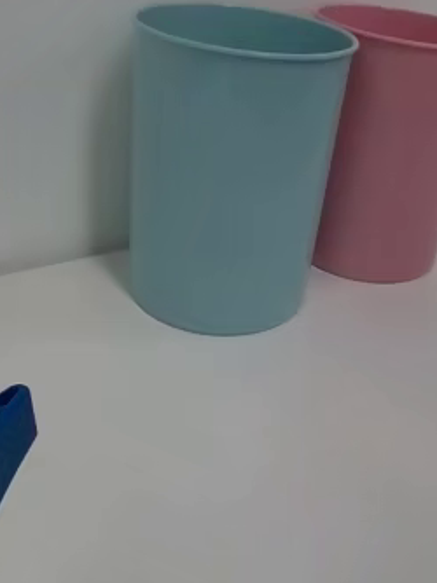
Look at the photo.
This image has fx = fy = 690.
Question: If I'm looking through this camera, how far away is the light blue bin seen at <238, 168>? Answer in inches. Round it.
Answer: Seen from the camera, the light blue bin seen at <238, 168> lies at a depth of 18 inches.

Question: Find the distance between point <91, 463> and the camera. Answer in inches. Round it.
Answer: The depth of point <91, 463> is 16 inches.

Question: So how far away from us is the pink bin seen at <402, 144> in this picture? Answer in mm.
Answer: The pink bin seen at <402, 144> sits 541 millimetres from the camera.

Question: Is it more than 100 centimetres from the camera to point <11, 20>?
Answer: No

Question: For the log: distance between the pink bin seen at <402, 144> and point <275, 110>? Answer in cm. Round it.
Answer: A straight line from the pink bin seen at <402, 144> to point <275, 110> would be 15 centimetres long.

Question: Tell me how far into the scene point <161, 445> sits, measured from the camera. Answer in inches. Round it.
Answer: From the viewpoint of this photo, point <161, 445> is 17 inches away.

